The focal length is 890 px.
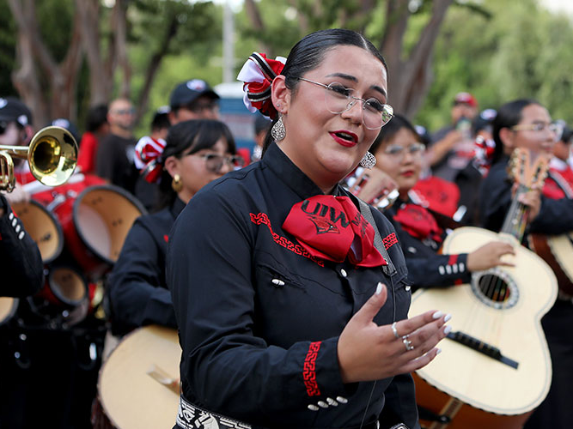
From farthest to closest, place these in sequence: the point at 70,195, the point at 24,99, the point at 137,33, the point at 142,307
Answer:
the point at 137,33 > the point at 24,99 > the point at 70,195 > the point at 142,307

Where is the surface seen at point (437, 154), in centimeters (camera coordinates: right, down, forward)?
(173, -69, 1013)

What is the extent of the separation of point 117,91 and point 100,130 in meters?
25.0

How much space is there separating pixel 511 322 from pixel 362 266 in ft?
7.90

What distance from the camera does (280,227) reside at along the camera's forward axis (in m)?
2.42

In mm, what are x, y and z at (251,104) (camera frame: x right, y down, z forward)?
(-113, -353, 2835)

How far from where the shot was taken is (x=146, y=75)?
15.5 meters

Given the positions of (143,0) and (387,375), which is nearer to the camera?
(387,375)

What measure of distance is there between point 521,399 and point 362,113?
2.36 metres

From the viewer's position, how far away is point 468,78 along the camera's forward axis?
4339 cm

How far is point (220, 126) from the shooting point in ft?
16.1

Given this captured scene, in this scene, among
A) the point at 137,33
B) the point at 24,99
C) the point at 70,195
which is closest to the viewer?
the point at 70,195

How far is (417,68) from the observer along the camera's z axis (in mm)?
10554

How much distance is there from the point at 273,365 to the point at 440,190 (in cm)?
489

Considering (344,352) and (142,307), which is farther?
(142,307)

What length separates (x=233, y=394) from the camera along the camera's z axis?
2.14 metres

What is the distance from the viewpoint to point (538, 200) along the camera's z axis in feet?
17.2

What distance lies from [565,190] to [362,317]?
171 inches

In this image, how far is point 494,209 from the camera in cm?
566

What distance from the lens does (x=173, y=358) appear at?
4167 millimetres

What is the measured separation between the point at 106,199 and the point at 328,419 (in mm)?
4226

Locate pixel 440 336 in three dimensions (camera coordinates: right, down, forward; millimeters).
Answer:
(352, 280, 2027)

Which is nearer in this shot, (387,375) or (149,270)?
(387,375)
